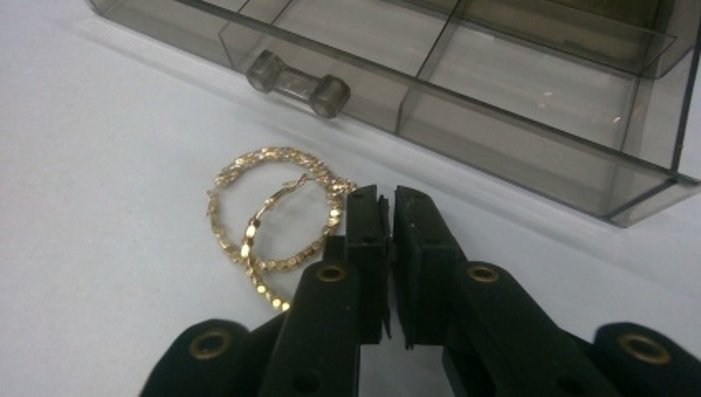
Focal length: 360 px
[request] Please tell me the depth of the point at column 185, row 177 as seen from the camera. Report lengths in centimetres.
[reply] 12.5
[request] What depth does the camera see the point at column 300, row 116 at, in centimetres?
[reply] 13.6
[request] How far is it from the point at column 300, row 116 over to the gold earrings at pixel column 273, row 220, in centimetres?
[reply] 4.3
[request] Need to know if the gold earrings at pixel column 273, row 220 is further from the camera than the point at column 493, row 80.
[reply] No
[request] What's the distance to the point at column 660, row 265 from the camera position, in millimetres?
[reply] 109
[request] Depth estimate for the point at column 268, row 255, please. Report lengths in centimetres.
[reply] 11.2
